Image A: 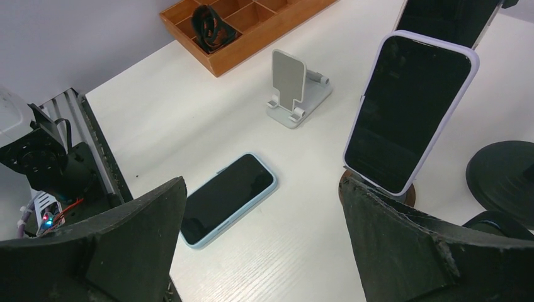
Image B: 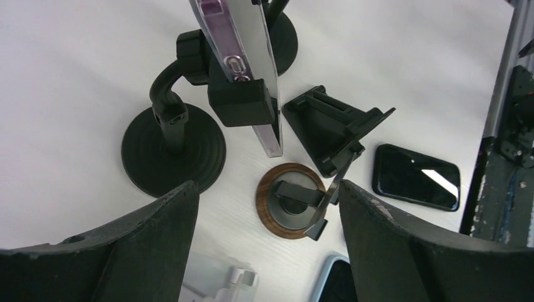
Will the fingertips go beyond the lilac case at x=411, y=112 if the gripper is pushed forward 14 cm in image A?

Yes.

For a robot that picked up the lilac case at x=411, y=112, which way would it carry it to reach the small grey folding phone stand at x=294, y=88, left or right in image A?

Left.

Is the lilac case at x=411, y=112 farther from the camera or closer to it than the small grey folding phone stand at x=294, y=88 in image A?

Closer.

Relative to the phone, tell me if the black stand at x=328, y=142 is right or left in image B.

Left.

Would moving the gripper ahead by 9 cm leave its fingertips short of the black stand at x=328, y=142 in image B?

Yes.

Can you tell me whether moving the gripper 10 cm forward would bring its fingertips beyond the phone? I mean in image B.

No.

